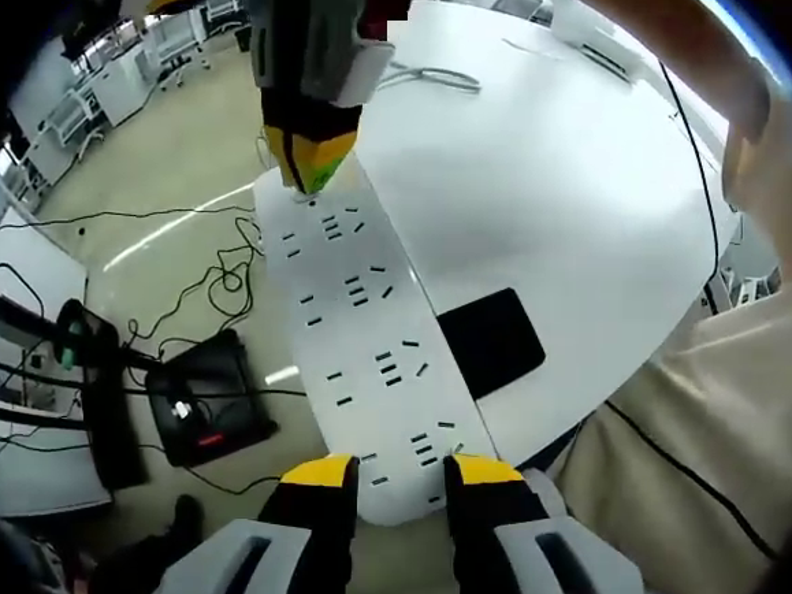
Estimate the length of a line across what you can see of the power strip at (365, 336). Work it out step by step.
Physical size ~ 7.2 cm
Edges: (297, 368), (430, 307)
Apparent size = sqrt((430 - 297)**2 + (368 - 307)**2) = 146 px
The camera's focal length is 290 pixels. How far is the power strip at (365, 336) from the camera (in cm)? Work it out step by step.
Distance = focal length * physical size / apparent size = 290 * 7.2 / 146 = 14.3 cm
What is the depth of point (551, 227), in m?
0.185
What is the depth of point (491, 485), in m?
0.076
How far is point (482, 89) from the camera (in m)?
0.247
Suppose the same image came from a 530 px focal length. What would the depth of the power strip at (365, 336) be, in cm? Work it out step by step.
Distance = focal length * physical size / apparent size = 530 * 7.2 / 146 = 26.1 cm
